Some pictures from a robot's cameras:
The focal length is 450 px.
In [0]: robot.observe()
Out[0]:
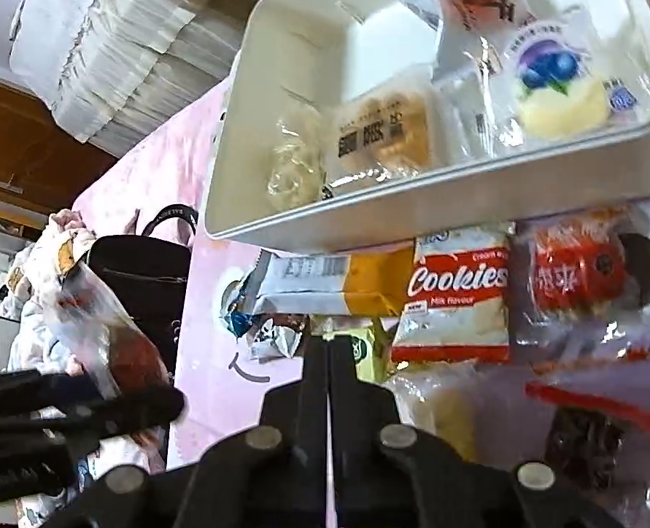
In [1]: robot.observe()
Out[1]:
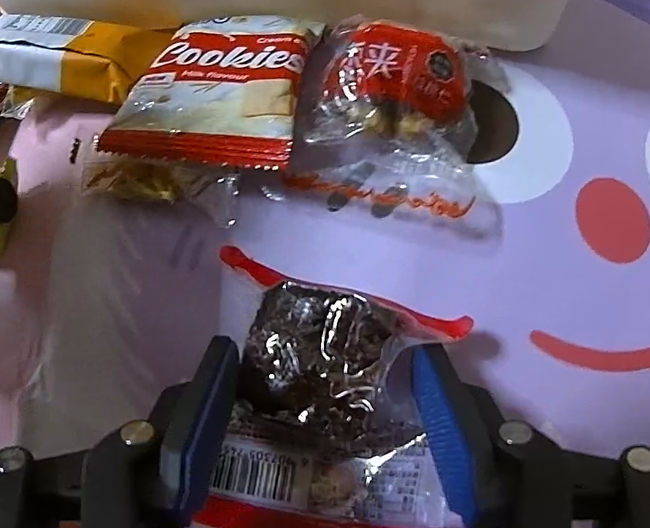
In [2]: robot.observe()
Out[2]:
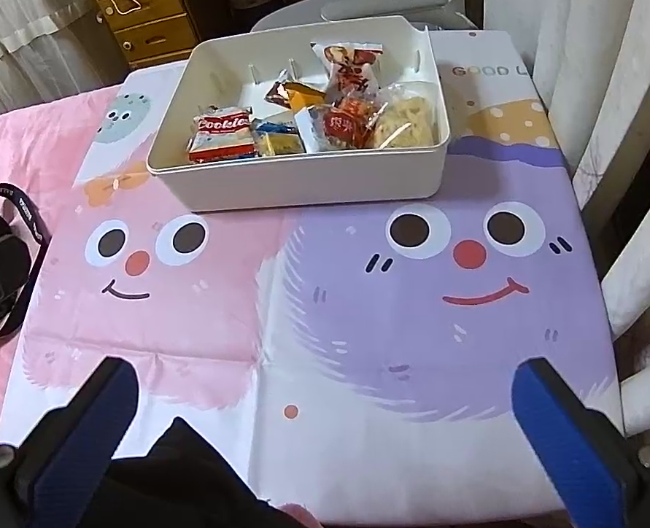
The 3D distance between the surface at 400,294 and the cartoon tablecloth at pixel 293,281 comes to 0.11 meters.
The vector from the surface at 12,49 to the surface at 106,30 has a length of 0.40 meters.
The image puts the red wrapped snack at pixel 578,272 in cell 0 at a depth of 0.18 meters.
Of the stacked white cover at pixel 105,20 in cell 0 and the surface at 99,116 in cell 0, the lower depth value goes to the stacked white cover at pixel 105,20 in cell 0.
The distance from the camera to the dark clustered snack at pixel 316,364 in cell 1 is 0.11 meters.
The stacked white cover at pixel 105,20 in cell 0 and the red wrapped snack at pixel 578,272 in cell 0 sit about 1.82 meters from each other.
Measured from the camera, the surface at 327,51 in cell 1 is 0.15 meters away.
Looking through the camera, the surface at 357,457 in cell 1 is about 0.11 meters away.
